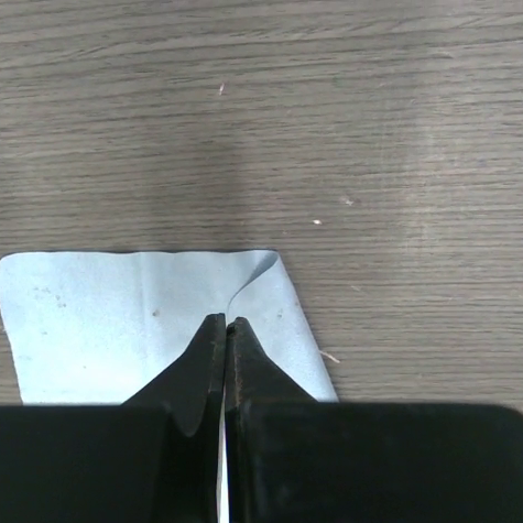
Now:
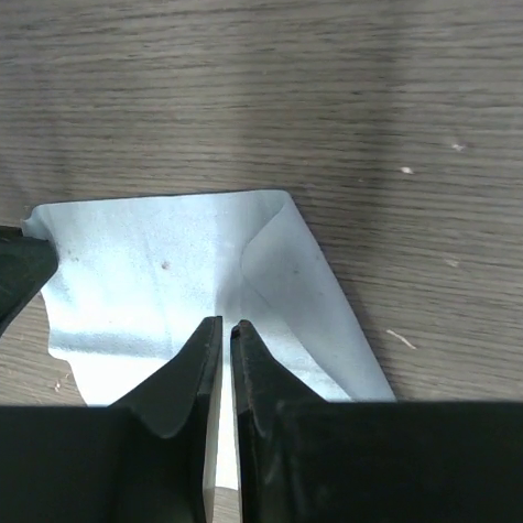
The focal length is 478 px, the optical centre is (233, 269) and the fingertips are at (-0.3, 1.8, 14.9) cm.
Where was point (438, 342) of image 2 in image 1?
[356, 354]
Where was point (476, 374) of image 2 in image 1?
[386, 375]
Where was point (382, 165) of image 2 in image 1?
[299, 220]
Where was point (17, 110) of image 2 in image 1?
out of view
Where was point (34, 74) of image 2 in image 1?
[6, 166]
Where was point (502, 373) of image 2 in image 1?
[405, 370]
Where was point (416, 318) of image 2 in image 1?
[337, 336]
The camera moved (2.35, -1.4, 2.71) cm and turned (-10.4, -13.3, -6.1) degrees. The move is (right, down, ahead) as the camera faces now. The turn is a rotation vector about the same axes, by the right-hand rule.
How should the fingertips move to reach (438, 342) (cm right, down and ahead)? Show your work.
Same point in image 1: (356, 354)
Lens distortion: small
Without the rotation = (356, 354) rotated by (10.4, 13.3, 6.1) degrees = (474, 289)
Shift in y = 289 - 342 = -53 px
Pixels from centre = 289 - 269 = 20 px
Depth = (focal length * move down - pixels from centre * move ahead) / shift = (478 * (-1.4) - 20 * 2.71) / (-53) = (-669.2 - 54.2) / (-53) = -723.4 / (-53) = 13.6 cm
Right of the camera = (x - centre x) * depth / focal length = (438 - 233) * 13.6 / 478 = 5.8 cm
Down from the camera = (y - centre y) * depth / focal length = (342 - 269) * 13.6 / 478 = 2.1 cm
From the fingertips = (right, down, depth) - fingertips = (5.8, 2.1, 13.6) - (-0.3, 1.8, 14.9) = (6.1, 0.3, -1.3) cm
Between the fingers? no
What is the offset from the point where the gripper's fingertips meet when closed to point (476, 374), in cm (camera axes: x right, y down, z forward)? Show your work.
Same point in image 1: (386, 375)
Lens distortion: small
Without the rotation = (386, 375) rotated by (10.4, 13.3, 6.1) degrees = (505, 316)
Shift in y = 316 - 374 = -58 px
Pixels from centre = 316 - 269 = 47 px
Depth = (focal length * move down - pixels from centre * move ahead) / shift = (478 * (-1.4) - 47 * 2.71) / (-58) = (-669.2 - 127.37) / (-58) = -796.57 / (-58) = 13.7 cm
Right of the camera = (x - centre x) * depth / focal length = (476 - 233) * 13.7 / 478 = 7.0 cm
Down from the camera = (y - centre y) * depth / focal length = (374 - 269) * 13.7 / 478 = 3.0 cm
From the fingertips = (right, down, depth) - fingertips = (7.0, 3.0, 13.7) - (-0.3, 1.8, 14.9) = (7.3, 1.2, -1.2) cm
Between the fingers? no
